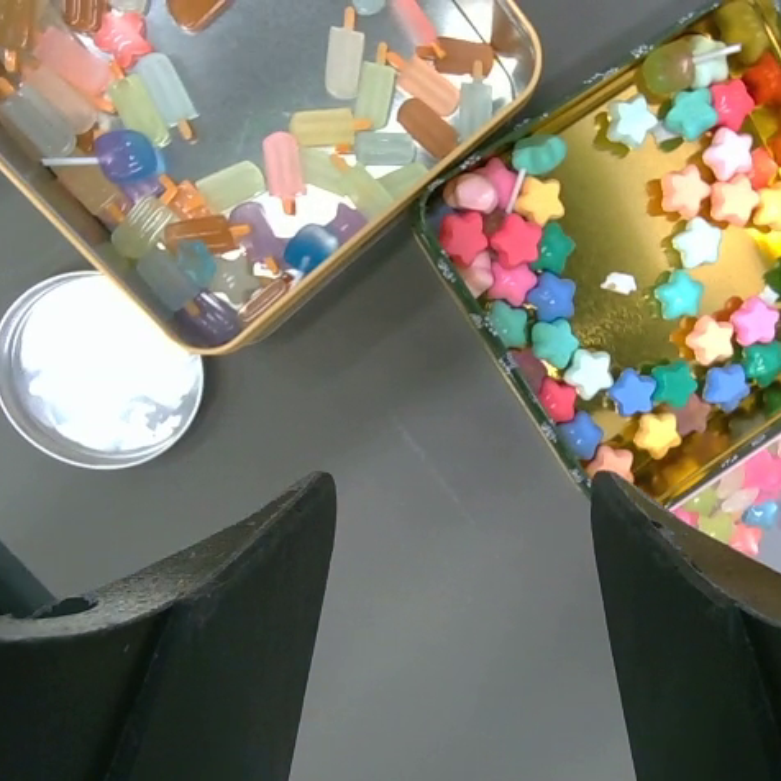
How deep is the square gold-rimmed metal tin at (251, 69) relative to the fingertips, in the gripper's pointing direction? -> ~20.6 centimeters
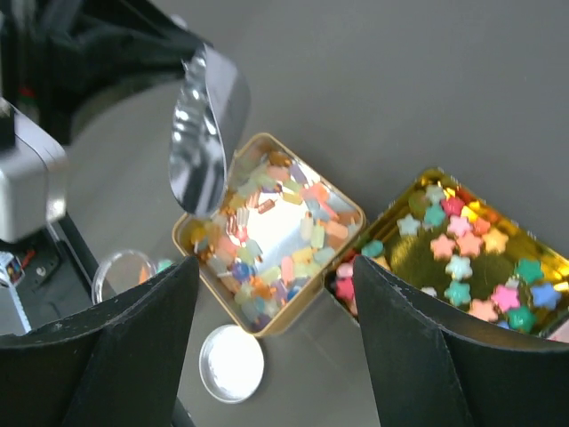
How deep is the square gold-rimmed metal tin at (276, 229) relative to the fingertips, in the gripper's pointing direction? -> ~19.5 centimeters
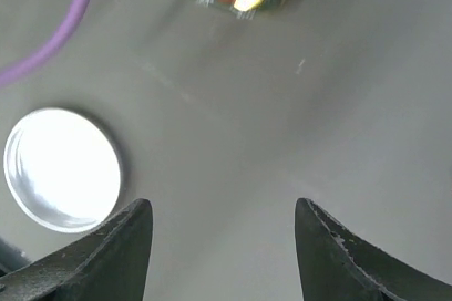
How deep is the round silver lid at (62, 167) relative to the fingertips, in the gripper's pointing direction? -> ~10.6 centimeters
